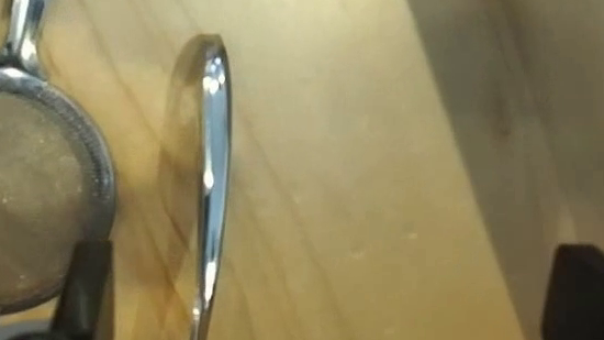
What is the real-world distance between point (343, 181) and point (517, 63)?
74 millimetres

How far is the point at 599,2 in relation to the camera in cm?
24.6

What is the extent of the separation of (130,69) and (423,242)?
0.401 ft

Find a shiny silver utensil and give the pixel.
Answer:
(213,190)

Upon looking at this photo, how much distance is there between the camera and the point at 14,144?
231mm

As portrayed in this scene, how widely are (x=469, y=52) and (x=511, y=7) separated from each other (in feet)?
0.06

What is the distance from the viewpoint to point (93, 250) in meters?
0.15

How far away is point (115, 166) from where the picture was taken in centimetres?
24.7

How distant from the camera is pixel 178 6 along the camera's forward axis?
0.803 ft

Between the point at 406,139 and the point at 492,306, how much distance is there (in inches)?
2.97

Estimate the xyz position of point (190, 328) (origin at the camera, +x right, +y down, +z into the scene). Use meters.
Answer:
(-0.038, 0.053, 0.268)

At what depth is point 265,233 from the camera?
10.70 inches

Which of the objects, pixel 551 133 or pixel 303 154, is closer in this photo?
pixel 303 154

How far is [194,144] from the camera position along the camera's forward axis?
10.08 inches

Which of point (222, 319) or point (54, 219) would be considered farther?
point (222, 319)

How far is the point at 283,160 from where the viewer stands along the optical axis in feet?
0.88

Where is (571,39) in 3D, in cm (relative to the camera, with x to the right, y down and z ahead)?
(8.1, -4.0, 26.4)

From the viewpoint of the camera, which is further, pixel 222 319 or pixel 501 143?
pixel 501 143
